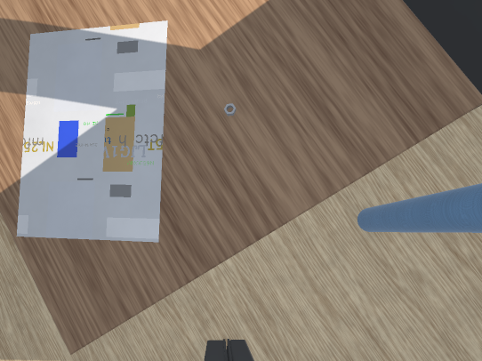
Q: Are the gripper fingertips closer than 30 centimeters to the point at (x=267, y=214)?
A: yes
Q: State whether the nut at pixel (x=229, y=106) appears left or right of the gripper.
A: Pretty sure it's right.
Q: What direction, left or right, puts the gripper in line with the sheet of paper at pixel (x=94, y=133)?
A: My answer: left.
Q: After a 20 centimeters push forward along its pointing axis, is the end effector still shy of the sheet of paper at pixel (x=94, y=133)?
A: yes
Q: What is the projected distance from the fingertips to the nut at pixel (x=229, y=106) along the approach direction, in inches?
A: Something like 11.9 inches.
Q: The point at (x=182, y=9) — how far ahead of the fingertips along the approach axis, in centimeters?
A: Around 37.8 centimeters to go.
